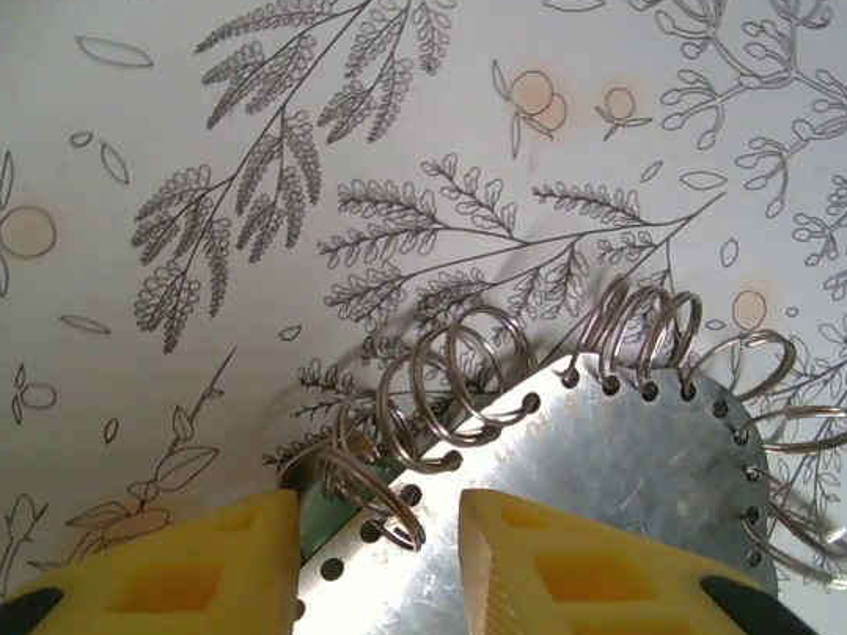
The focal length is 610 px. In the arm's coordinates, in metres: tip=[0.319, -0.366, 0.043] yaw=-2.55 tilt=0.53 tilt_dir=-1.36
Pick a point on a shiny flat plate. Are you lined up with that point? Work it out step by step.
Shiny flat plate: pixel (599, 481)
Going straight down, the gripper lands at: (355, 482)
Error right in the picture ≈ 0.053 m
Error up in the picture ≈ -0.005 m
Picture right, in the arm's axes = (cos(yaw), sin(yaw)) = (cos(-2.55), sin(-2.55)) = (-0.830, -0.558)
Picture up, in the arm's axes = (-sin(yaw), cos(yaw)) = (0.558, -0.830)
Move = error right * picture right + error up * picture up = 0.053 * (-0.830, -0.558) + (-0.005) * (0.558, -0.830) = (-0.047, -0.025) m
New position = tip + move = (0.319, -0.366) + (-0.047, -0.025) = (0.272, -0.391) m
Length of the move = sqrt((-0.047)^2 + (-0.025)^2) = 0.053 m
Lined up (within 0.02 m)? 0.053 >= 0.02, so no
